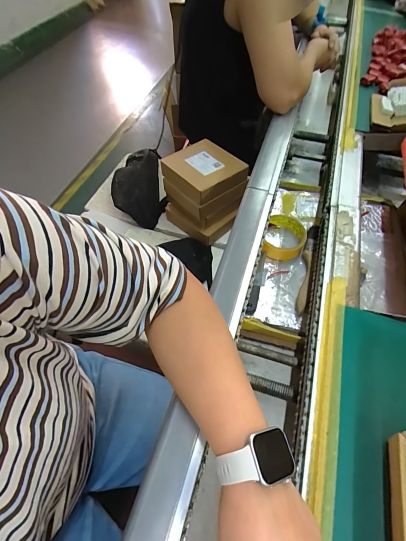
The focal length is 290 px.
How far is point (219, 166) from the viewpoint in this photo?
0.680 meters

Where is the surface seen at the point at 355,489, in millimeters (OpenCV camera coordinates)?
(141, 203, 273)

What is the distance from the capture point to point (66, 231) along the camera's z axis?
0.729ft

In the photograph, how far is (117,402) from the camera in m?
0.467

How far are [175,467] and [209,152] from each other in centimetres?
64.0

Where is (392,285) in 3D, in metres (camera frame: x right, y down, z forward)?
(0.320, 0.025, 0.497)

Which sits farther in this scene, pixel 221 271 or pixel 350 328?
pixel 221 271

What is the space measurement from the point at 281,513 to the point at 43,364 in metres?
0.213

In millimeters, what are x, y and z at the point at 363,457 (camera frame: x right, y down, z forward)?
(157, 183, 288)

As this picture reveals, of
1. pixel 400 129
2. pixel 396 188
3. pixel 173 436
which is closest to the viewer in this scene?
pixel 173 436

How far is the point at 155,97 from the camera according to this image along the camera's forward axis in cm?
185.1

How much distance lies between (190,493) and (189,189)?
0.535 metres

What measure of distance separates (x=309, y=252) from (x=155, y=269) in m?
0.331

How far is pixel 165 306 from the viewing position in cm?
30.9

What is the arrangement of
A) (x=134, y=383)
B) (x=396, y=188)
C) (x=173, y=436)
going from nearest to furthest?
(x=173, y=436), (x=134, y=383), (x=396, y=188)

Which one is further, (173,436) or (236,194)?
(236,194)

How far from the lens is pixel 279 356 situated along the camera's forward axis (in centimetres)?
42.4

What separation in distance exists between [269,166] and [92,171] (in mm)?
1330

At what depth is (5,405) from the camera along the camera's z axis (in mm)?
199

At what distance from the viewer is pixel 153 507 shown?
27.1cm

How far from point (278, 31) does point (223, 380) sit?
784 mm

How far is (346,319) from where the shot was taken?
36.6cm

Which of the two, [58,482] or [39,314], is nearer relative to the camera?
[39,314]
